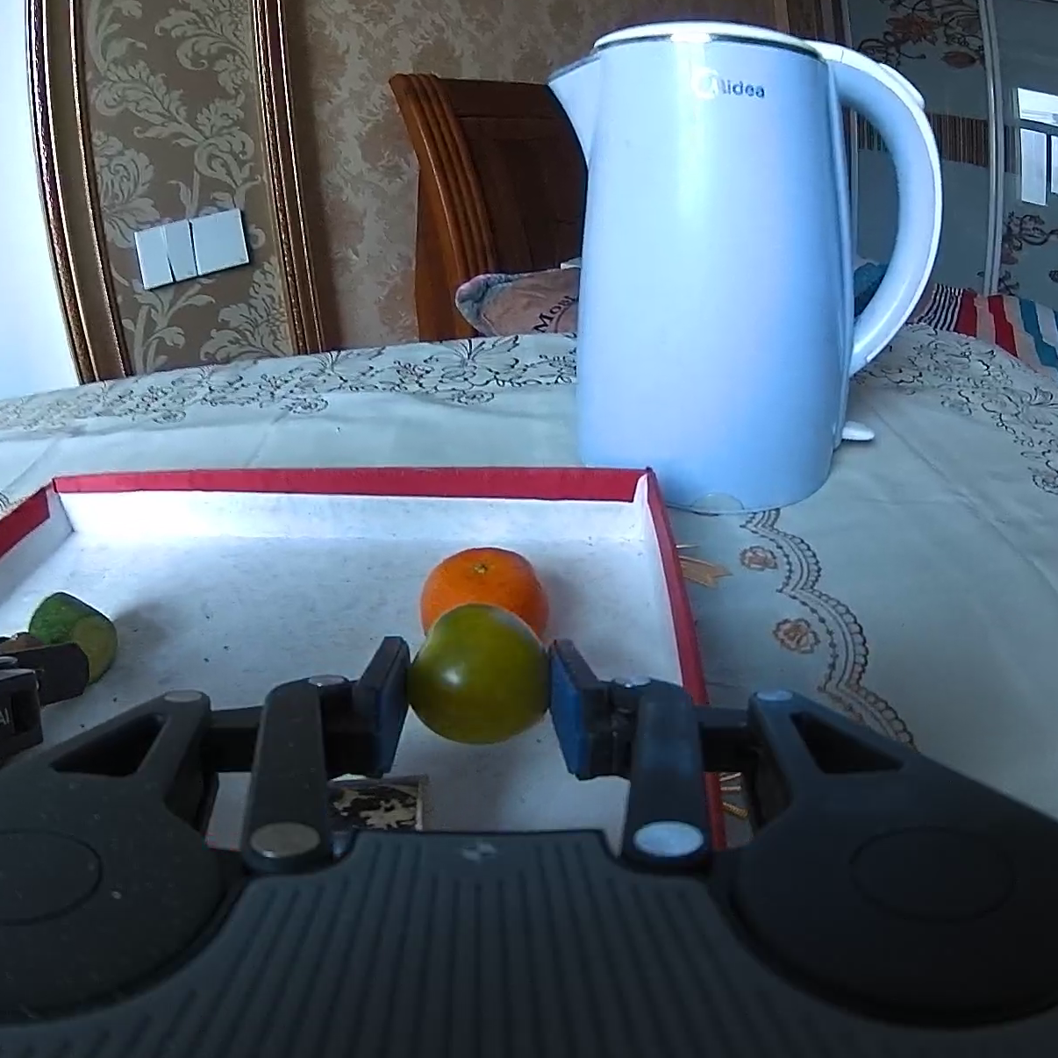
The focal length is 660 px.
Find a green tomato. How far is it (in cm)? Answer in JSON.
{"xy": [479, 675], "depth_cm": 12.6}
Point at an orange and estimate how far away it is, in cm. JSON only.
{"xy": [498, 576], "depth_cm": 21.1}
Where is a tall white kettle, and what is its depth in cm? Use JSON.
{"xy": [723, 343], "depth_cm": 27.9}
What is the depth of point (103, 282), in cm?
79.9
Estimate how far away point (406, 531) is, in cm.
28.9
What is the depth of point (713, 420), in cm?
29.2
